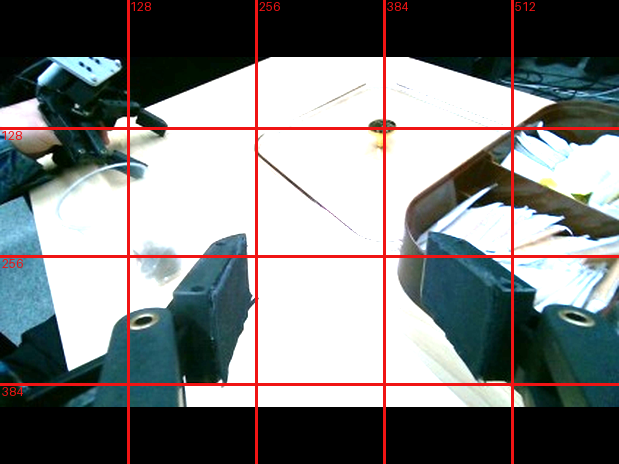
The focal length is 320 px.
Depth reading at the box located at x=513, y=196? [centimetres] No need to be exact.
Approximately 26 cm.

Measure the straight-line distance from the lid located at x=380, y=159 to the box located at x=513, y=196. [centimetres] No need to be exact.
Approximately 15 cm.

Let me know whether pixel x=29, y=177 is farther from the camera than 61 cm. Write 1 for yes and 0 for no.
0

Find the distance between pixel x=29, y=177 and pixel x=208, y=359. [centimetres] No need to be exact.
Approximately 48 cm.

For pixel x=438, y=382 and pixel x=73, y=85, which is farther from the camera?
Pixel x=73, y=85.

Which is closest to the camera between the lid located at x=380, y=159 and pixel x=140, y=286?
Pixel x=140, y=286.

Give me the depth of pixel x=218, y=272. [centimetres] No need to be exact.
Approximately 8 cm.

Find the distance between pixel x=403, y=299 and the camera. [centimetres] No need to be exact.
Approximately 25 cm.

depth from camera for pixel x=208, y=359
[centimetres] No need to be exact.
Approximately 7 cm.

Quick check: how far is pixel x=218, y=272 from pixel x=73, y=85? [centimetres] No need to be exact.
Approximately 40 cm.

